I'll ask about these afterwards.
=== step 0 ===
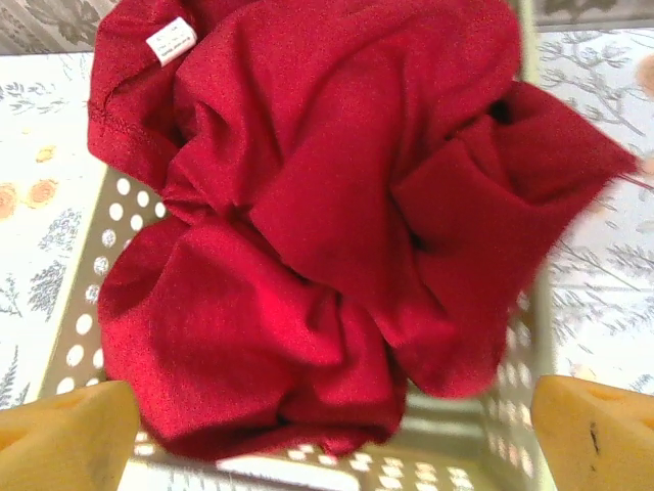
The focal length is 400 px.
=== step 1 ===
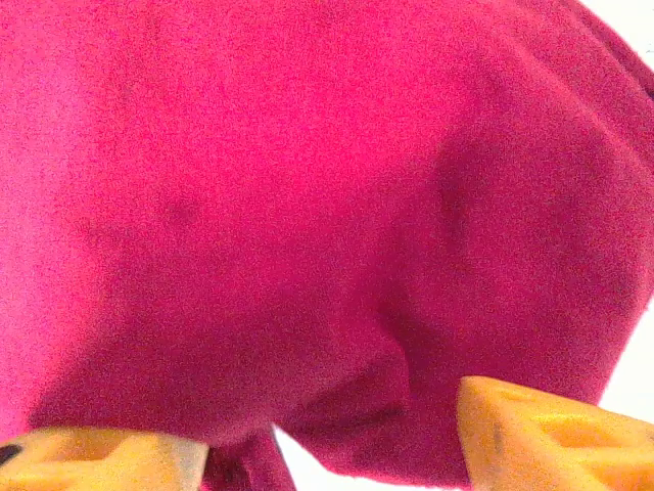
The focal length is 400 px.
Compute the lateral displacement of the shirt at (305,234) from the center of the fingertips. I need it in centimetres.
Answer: Centering the tool tip on the shirt at (305,234) calls for a sideways translation of 0.6 centimetres to the left.
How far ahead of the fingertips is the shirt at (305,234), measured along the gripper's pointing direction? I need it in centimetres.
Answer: The remaining forward travel before the fingers are even with the shirt at (305,234) is 0.8 centimetres.
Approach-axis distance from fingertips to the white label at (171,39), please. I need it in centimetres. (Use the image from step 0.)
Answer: The along-axis distance from the fingertips to the white label at (171,39) works out to 18.5 centimetres.
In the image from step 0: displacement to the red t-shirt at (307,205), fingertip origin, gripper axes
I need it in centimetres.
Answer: In the tool frame, the red t-shirt at (307,205) is offset from the fingertips by 1.1 centimetres to the left, 1.3 centimetres up and 9.8 centimetres forward.
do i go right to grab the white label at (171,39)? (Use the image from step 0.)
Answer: Nope.
